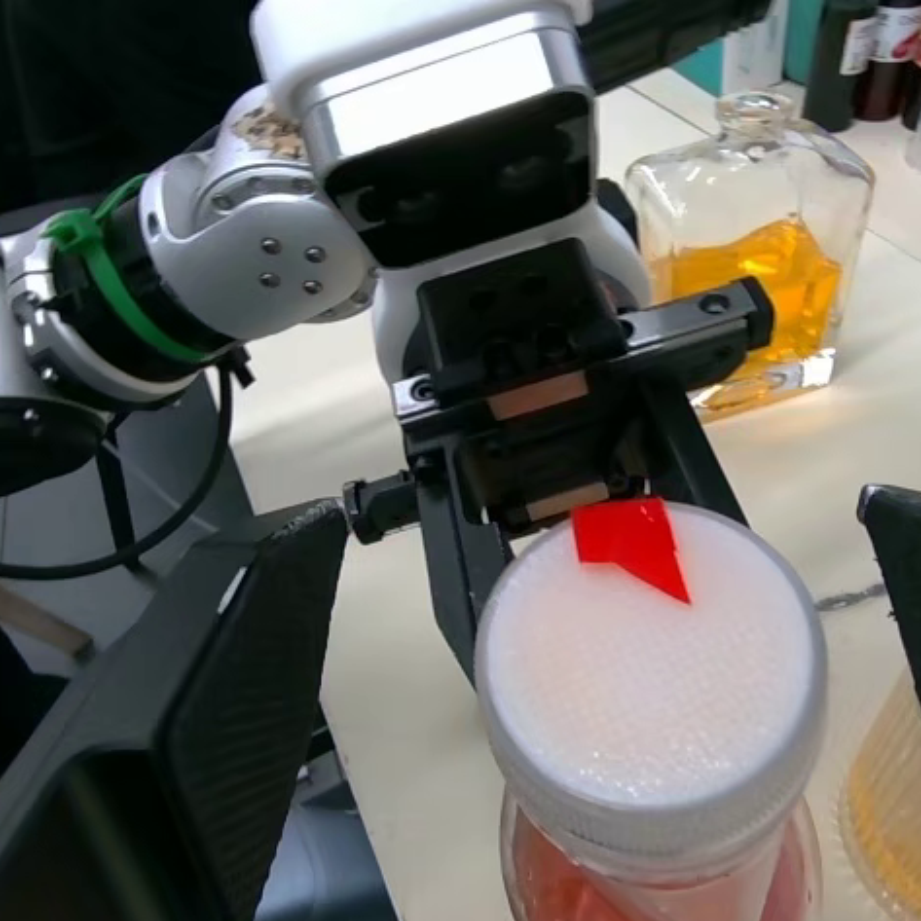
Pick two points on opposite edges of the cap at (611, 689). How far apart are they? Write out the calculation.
Physical size ≈ 3.5 cm
Edge pixels: (478, 689), (824, 689)
Apparent size = 824 - 478 = 346 px
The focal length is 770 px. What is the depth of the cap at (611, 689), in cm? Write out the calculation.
Depth = focal length * physical size / apparent size = 770 * 3.5 / 346 = 7.8 cm
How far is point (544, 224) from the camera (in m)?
0.140
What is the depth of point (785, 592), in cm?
8.4
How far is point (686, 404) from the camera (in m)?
0.151
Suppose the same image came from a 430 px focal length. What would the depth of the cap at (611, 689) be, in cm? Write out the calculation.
Depth = focal length * physical size / apparent size = 430 * 3.5 / 346 = 4.3 cm
